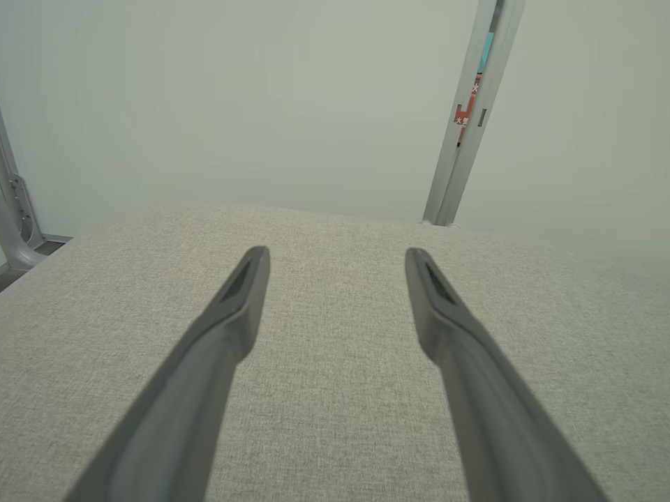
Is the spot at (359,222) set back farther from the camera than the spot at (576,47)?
No

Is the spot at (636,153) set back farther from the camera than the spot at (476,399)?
Yes

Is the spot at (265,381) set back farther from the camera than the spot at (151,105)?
No

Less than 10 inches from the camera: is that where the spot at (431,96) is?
No

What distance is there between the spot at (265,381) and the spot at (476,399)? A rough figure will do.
Around 8 inches

